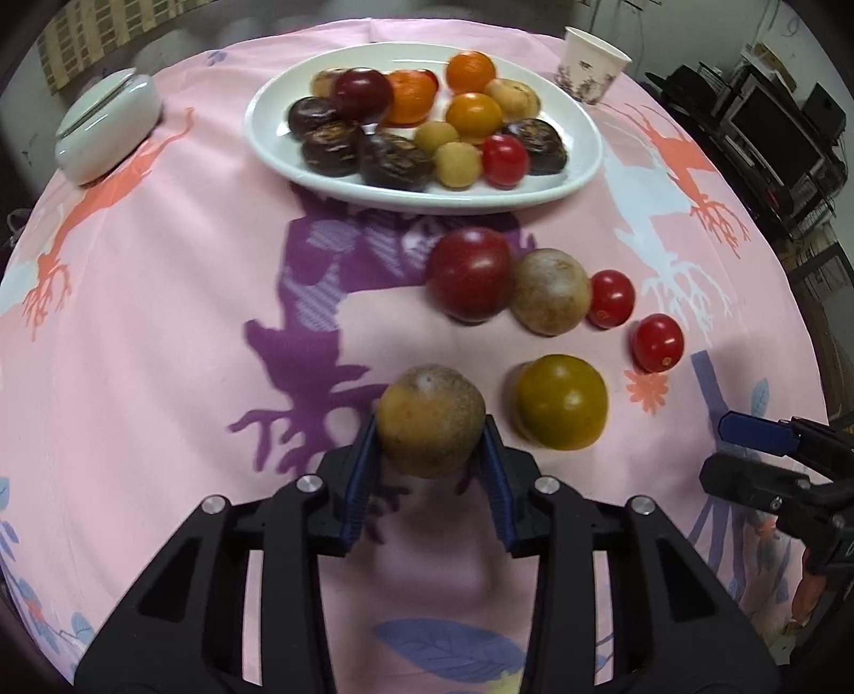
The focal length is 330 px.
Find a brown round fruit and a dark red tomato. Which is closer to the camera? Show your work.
Brown round fruit: pixel (431, 415), depth ≈ 10.4 cm
Dark red tomato: pixel (469, 266), depth ≈ 12.4 cm
Comparison: 10.4 < 12.4
Closer: brown round fruit
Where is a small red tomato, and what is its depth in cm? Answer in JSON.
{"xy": [656, 338], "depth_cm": 13.6}
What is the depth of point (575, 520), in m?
0.062
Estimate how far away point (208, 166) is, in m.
0.174
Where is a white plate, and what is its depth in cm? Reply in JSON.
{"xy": [265, 124], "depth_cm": 16.7}
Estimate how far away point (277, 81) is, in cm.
18.0
